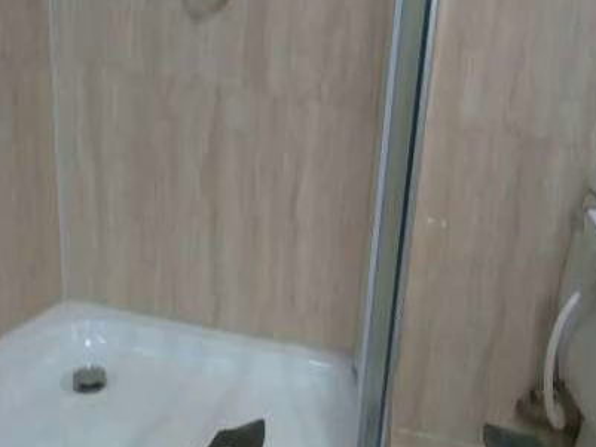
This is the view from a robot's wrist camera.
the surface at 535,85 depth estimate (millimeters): 1043
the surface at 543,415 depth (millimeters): 1132
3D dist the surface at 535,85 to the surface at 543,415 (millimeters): 601
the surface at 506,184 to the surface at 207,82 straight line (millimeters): 714
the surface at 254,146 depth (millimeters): 1181
